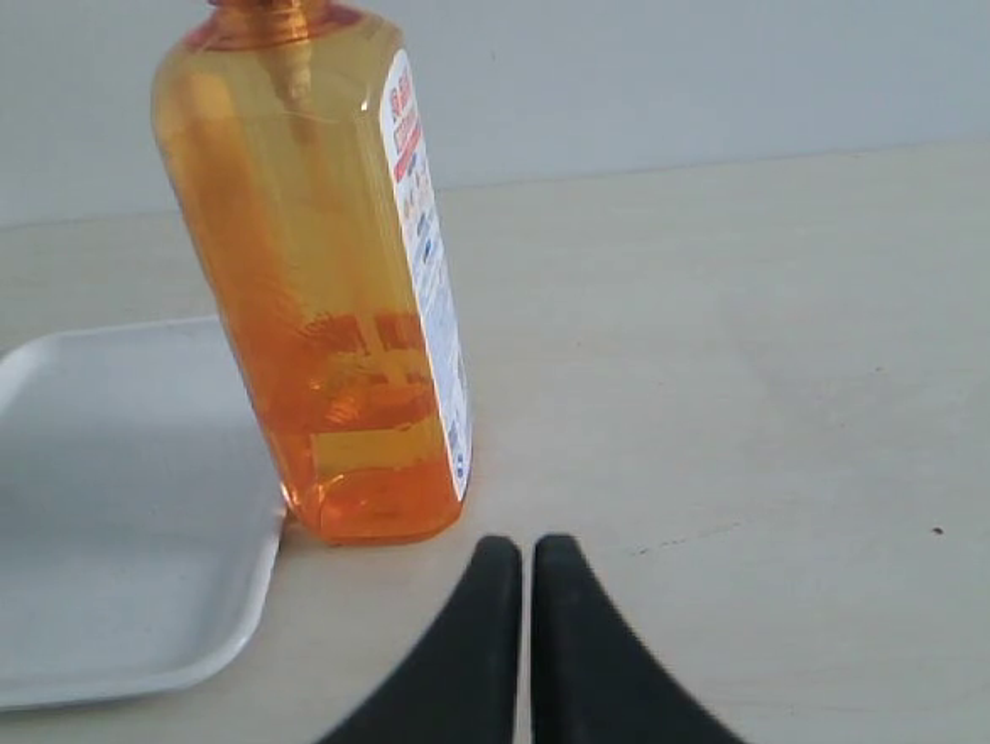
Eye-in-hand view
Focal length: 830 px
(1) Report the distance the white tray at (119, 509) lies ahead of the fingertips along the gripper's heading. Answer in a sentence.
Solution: The approach depth from the fingertips to the white tray at (119, 509) is about 246 mm.
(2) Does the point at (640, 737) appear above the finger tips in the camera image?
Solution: No.
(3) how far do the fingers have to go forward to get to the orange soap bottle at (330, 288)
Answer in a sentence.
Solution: Counting only the direction the gripper points, the orange soap bottle at (330, 288) is ahead of the jaw tips by 179 mm.
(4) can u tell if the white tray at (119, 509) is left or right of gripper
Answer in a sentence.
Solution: Horizontally, the white tray at (119, 509) is offset from the gripper to the left.
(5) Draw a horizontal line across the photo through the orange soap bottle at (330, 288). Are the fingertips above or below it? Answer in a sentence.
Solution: In the photo, the fingertips are below the orange soap bottle at (330, 288).
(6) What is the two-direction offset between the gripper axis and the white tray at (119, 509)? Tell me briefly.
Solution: You'd move 192 mm left and 126 mm down.
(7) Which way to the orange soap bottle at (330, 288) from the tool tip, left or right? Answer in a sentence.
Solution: To grasp the orange soap bottle at (330, 288), the jaws have to slide left.
